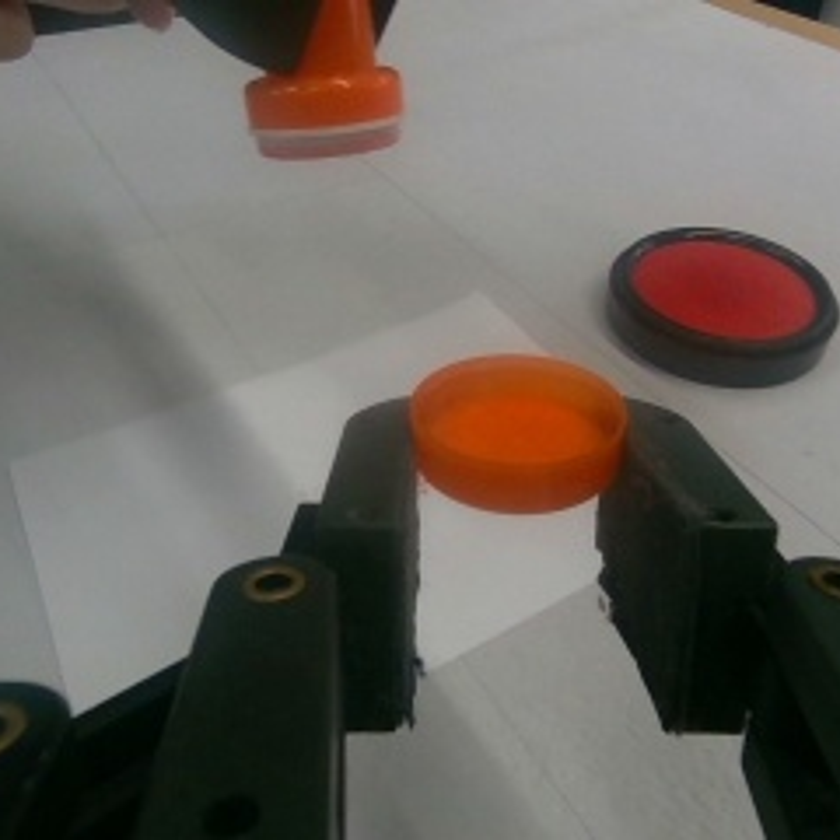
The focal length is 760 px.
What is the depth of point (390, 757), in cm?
14.4
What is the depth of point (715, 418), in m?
0.210
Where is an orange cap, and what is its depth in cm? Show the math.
Position in the image: (323, 110)
Edge pixels: (260, 78), (397, 78)
Size in the image = 397 - 260 = 137 px
Real size ≈ 2.1 cm
Distance = focal length × real size / size in the image = 760 × 2.1 / 137 = 11.6 cm
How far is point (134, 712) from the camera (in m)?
0.064
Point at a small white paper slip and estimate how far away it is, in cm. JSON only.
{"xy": [159, 498], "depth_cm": 18.8}
